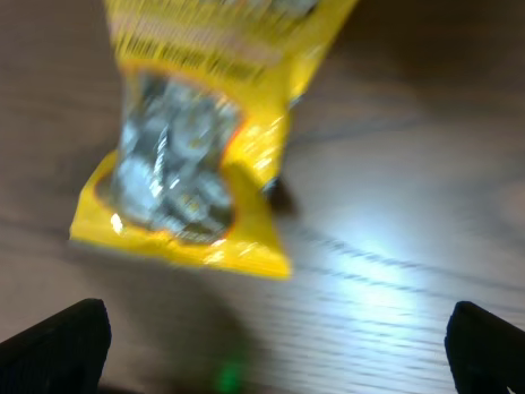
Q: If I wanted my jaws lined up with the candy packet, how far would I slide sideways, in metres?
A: 0.018 metres to the left.
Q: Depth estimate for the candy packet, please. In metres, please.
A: 0.128 metres.
